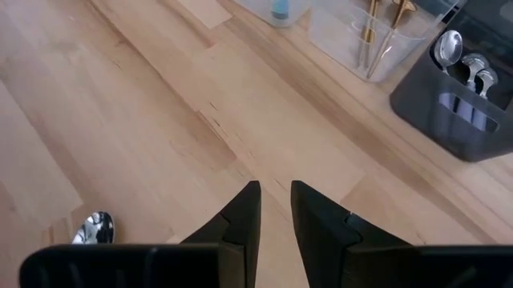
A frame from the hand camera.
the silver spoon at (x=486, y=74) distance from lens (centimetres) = 33.7
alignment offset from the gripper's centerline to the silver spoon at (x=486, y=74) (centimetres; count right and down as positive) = (29.2, -2.5)
